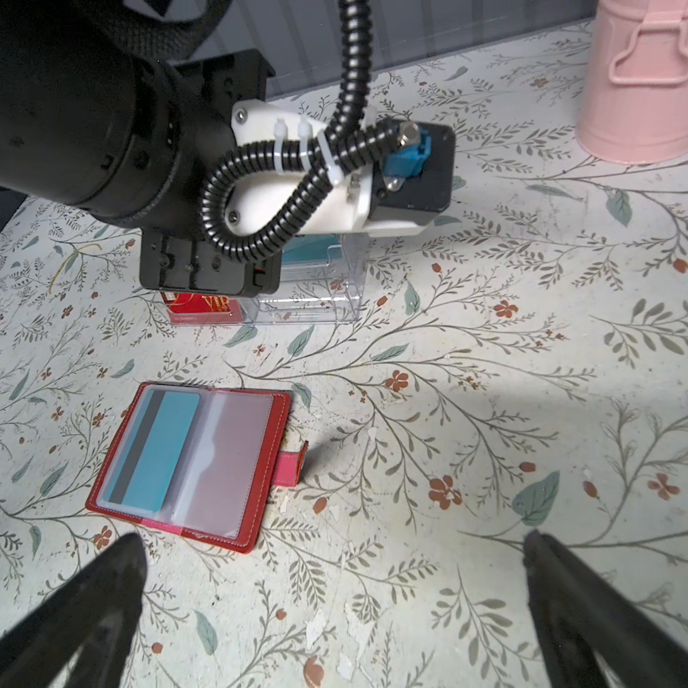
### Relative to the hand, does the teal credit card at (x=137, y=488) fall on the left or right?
left

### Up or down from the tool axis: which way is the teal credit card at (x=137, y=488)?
down

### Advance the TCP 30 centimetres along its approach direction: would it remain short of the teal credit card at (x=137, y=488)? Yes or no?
no

